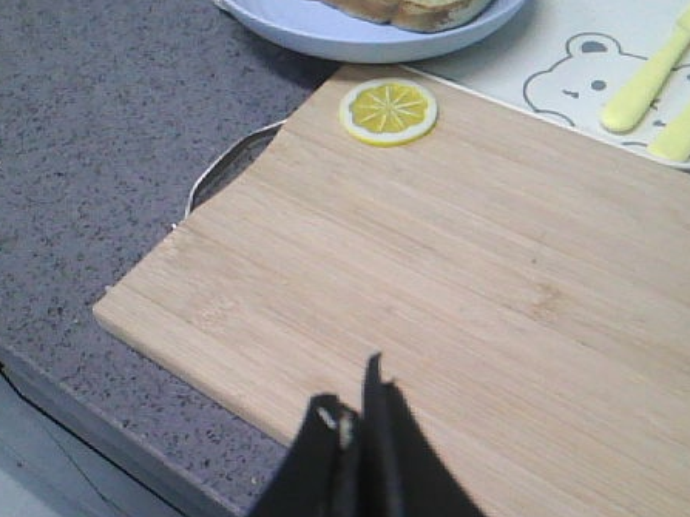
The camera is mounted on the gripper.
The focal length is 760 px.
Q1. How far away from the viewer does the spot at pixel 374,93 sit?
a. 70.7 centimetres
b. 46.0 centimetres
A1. b

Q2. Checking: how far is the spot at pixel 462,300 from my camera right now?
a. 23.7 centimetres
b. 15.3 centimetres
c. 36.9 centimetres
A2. c

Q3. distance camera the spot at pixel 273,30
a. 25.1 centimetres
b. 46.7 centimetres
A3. b

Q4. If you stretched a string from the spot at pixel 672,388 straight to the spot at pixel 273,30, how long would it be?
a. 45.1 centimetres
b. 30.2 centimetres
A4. b

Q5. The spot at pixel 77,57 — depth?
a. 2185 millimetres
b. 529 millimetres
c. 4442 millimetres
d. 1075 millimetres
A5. b

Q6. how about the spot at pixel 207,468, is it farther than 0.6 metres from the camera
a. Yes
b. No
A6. b

